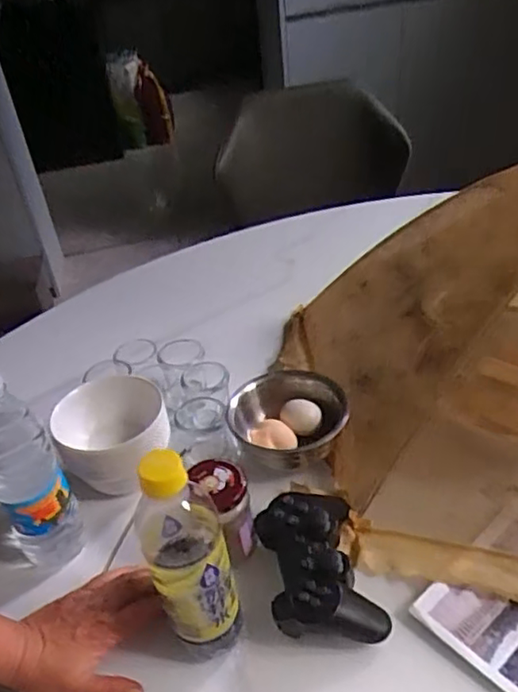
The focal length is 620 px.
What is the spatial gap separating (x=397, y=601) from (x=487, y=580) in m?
0.080

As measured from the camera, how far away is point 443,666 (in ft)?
1.580

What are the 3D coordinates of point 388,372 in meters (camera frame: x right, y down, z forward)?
(0.140, 0.029, 0.675)

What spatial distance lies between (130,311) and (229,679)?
0.960 metres

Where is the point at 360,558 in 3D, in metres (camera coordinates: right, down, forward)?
(0.094, 0.195, 0.562)

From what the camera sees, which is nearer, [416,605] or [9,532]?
[416,605]

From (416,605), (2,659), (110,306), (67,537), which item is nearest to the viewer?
(2,659)

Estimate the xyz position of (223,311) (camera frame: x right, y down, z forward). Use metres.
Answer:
(-0.068, -0.064, 1.192)

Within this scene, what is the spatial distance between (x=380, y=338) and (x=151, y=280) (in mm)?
702

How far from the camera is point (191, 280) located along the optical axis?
1257 mm

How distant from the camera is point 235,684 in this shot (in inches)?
19.02

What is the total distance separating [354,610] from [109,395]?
34.9 centimetres

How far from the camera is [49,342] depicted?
143.8 cm

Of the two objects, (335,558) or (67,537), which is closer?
(335,558)

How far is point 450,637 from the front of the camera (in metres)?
0.495

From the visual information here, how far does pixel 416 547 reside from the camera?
1.850 feet

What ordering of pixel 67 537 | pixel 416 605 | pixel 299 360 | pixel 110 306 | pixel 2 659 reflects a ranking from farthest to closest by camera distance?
pixel 110 306, pixel 299 360, pixel 67 537, pixel 416 605, pixel 2 659

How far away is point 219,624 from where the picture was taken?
478 mm

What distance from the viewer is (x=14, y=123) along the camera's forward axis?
2.174 metres

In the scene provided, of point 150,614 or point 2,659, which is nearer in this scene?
point 2,659

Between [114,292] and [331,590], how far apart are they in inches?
39.18

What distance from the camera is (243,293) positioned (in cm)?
116.7

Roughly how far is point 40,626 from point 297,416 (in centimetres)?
32.4
